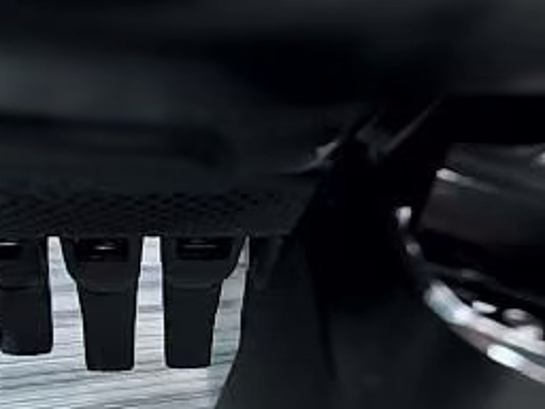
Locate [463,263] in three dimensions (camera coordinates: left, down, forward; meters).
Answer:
(-0.019, 0.006, 0.070)

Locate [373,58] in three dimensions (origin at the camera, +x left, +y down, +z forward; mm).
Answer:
(-8, -12, 58)

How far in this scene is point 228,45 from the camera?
0.06 m

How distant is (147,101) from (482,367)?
0.04 meters

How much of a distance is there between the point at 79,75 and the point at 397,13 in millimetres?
26

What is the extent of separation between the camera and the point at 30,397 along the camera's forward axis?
0.52 m

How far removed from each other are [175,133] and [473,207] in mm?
30

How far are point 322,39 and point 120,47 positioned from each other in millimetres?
16

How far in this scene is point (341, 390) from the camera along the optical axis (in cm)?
6.3

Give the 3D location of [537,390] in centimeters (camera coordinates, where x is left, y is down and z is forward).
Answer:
(-2.1, 1.5, 5.5)

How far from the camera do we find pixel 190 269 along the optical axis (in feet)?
0.40

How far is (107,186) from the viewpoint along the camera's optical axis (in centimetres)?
6.9

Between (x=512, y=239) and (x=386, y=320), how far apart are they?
0.02 m

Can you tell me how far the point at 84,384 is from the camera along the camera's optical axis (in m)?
0.54

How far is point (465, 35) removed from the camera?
0.06m

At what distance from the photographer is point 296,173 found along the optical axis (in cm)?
7.4

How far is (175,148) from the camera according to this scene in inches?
2.42
